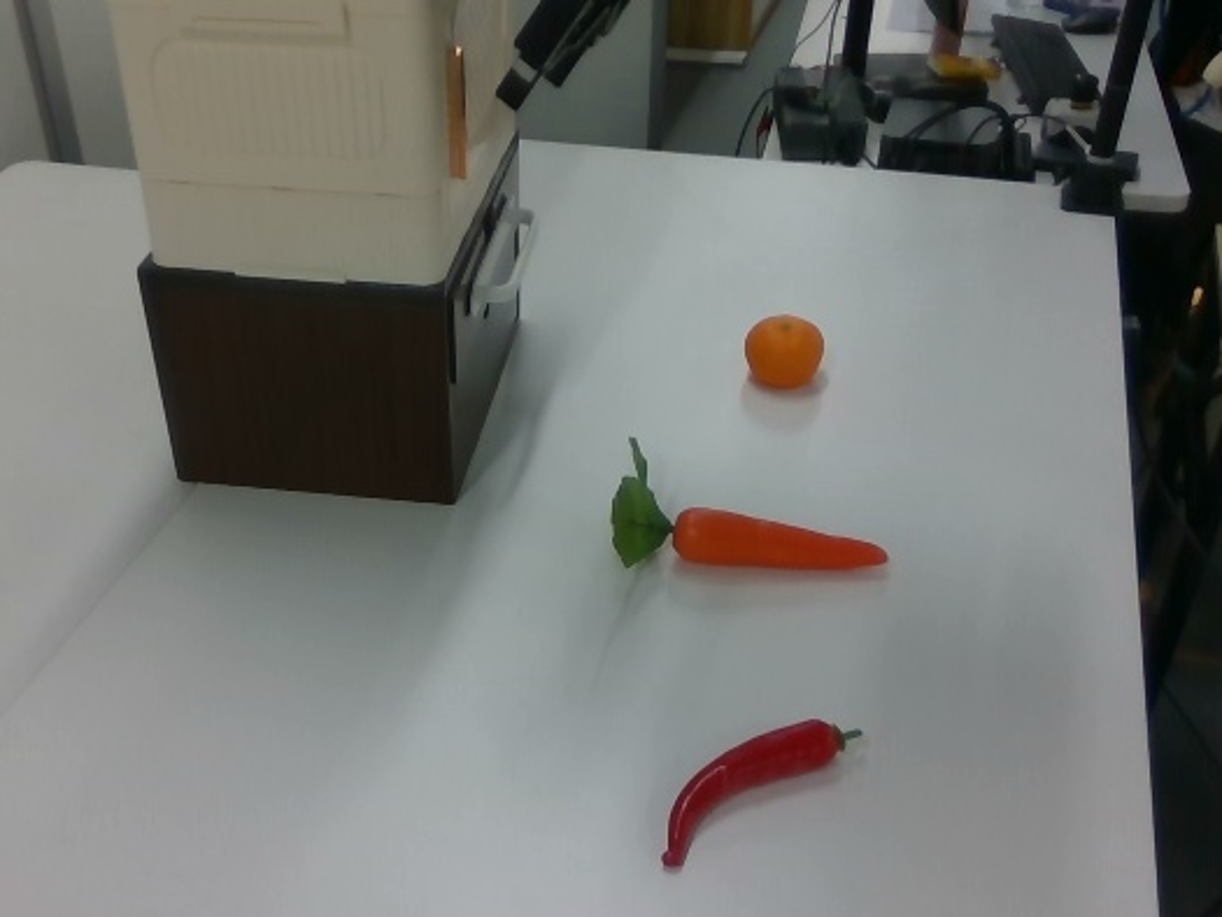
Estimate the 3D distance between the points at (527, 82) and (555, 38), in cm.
4.8
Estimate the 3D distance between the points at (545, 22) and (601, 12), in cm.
5.5
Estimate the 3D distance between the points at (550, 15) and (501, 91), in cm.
7.5
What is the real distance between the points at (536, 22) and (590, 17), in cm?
5.0
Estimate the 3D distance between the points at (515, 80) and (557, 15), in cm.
6.0
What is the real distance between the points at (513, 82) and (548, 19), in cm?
6.0
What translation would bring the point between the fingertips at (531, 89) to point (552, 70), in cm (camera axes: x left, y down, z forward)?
-1.8, -2.4, 3.1
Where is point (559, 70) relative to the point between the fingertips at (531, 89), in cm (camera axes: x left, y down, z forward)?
-2.3, -2.3, 2.9
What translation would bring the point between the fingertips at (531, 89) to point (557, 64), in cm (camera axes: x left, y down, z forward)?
-2.1, -2.8, 2.7
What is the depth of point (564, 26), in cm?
98.8
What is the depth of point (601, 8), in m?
1.022
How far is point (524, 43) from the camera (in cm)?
100.3
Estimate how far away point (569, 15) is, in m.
0.984
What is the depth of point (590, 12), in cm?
102.1
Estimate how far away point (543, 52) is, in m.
0.999
